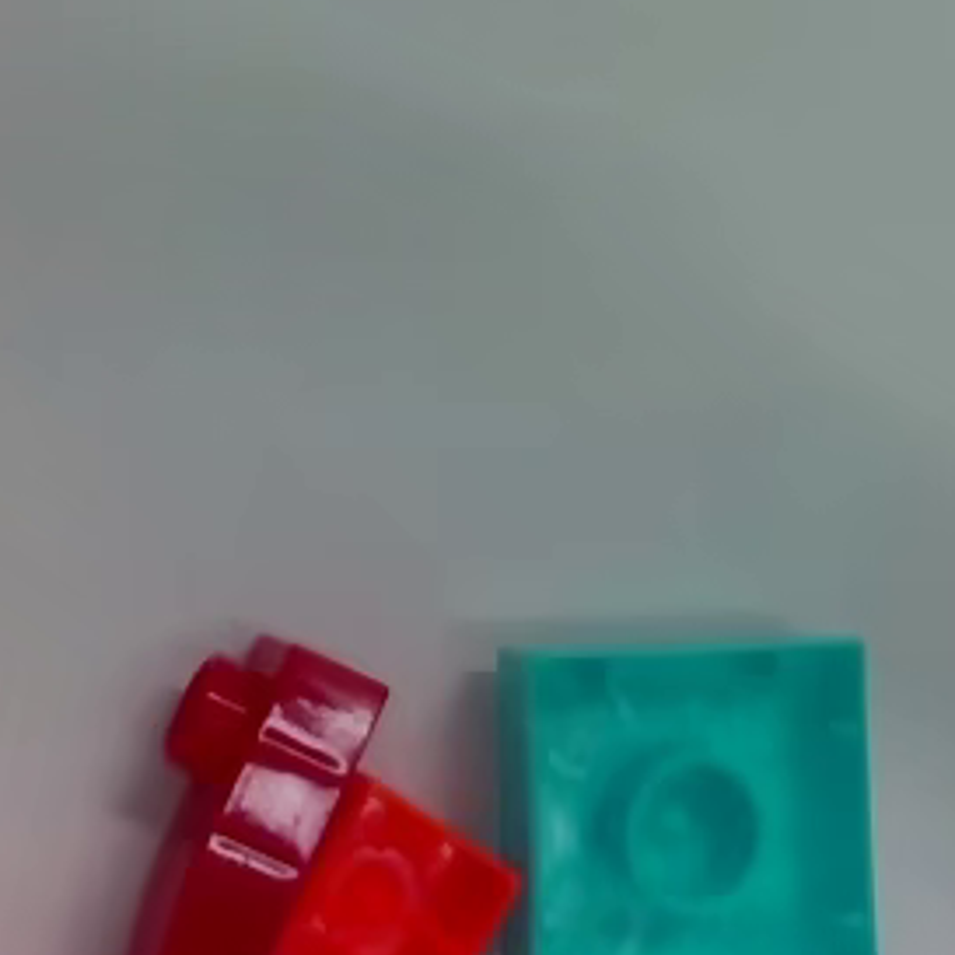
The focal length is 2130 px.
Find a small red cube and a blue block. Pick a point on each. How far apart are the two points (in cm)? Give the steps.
Small red cube: at (404, 900), depth ≈ 17.6 cm
Blue block: at (683, 781), depth ≈ 18.5 cm
Difference in the image plane ≈ 2.5 cm
Depth difference = 18.5 − 17.6 = 0.9 cm
Straight-line distance = √(difference in the image plane² + depth difference²) = √(2.5² + 0.9²) = 2.7 cm
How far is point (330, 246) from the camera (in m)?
0.193
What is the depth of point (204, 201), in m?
0.190
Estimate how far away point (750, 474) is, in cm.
20.2
